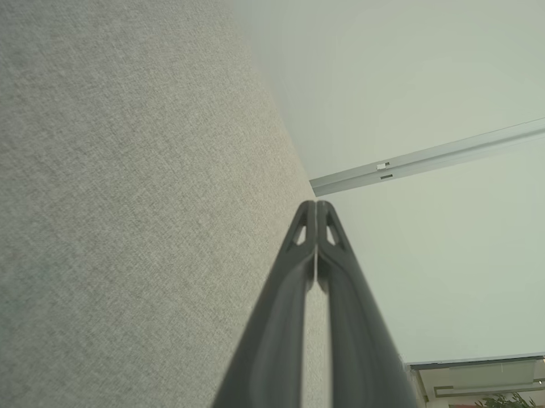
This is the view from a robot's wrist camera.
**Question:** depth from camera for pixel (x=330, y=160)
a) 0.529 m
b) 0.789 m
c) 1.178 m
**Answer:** b) 0.789 m

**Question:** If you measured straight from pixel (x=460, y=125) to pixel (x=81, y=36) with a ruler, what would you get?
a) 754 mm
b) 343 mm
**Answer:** a) 754 mm

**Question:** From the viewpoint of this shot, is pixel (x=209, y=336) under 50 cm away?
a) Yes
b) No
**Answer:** a) Yes

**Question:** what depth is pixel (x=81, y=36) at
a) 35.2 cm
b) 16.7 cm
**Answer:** b) 16.7 cm

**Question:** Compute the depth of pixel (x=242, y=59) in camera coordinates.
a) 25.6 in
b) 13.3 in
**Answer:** b) 13.3 in

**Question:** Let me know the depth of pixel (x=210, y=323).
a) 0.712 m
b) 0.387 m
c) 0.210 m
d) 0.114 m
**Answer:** c) 0.210 m

